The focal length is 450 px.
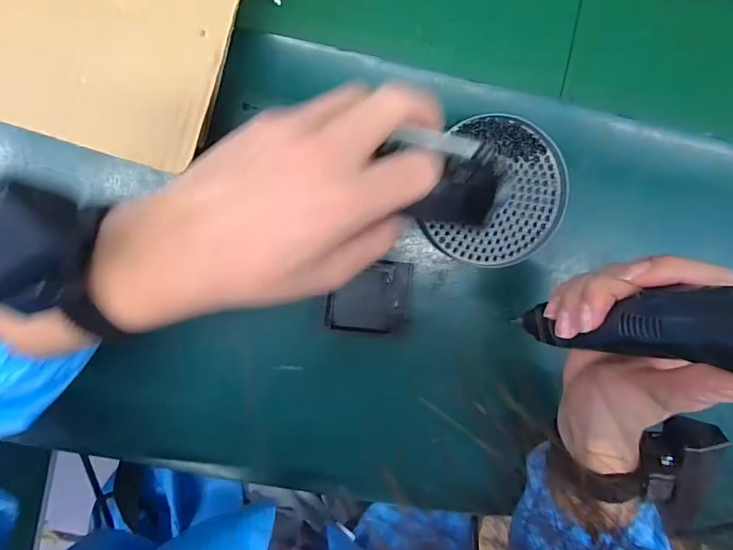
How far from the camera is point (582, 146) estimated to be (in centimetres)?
35.4

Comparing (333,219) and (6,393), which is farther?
(6,393)

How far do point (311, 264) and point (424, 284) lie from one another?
18.1cm

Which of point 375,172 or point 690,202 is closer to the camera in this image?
point 375,172

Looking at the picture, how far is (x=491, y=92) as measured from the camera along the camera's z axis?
0.35 metres

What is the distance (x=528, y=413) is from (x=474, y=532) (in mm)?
163

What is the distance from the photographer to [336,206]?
20.4cm

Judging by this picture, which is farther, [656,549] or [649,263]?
[656,549]

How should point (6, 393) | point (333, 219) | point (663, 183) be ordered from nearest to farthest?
point (333, 219) → point (6, 393) → point (663, 183)

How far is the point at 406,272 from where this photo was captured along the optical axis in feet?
1.20

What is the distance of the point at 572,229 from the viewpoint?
0.37m

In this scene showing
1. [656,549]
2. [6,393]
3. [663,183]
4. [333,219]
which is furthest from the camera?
[663,183]

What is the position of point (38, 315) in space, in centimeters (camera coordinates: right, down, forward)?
(-14.6, 1.8, 20.0)

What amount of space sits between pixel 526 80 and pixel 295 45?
191 millimetres

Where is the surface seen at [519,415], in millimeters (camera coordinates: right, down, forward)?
(134, 123, 392)

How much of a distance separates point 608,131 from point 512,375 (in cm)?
21.5

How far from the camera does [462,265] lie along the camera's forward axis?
375 mm

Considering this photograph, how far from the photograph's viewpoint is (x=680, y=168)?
36.0 centimetres

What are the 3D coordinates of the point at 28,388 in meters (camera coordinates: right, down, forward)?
(-0.178, 0.060, 0.236)

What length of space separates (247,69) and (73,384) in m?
0.26

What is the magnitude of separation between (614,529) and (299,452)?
25.6 centimetres

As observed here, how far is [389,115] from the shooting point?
0.21m

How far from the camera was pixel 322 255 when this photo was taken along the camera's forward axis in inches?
8.29
